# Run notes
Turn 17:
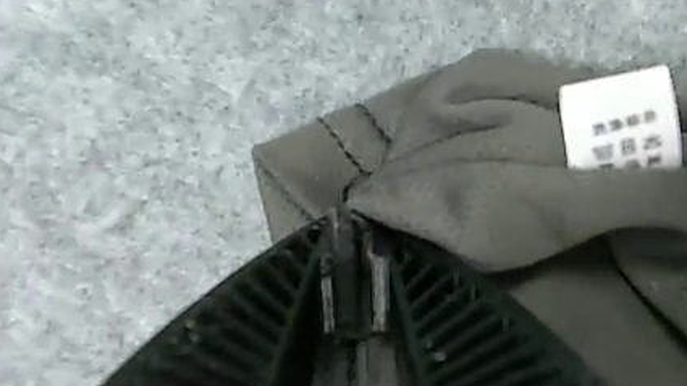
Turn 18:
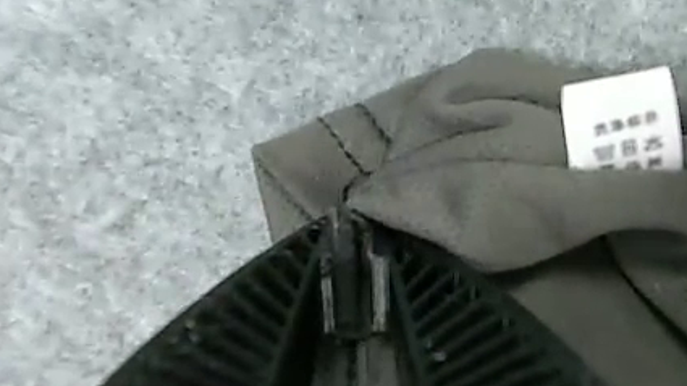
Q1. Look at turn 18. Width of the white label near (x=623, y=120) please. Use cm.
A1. 1.8 cm

